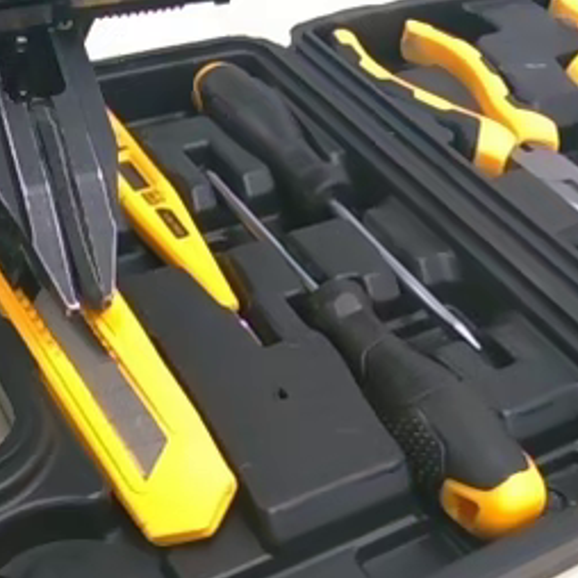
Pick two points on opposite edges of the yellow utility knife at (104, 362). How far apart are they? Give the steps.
Physical span ≈ 2.8 cm
Endpoints: (53, 396), (147, 335)
Span in pixels = √((147 - 53)² + (396 - 335)²) = 112 px
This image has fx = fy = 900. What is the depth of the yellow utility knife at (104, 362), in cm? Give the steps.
Distance = focal length · physical span / span in pixels = 900 · 2.8 / 112 = 22.5 cm
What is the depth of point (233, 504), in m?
0.21
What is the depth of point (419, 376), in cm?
22.2
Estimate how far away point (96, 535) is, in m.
0.20
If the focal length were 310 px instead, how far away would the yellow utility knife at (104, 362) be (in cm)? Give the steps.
Distance = focal length · physical span / span in pixels = 310 · 2.8 / 112 = 7.8 cm
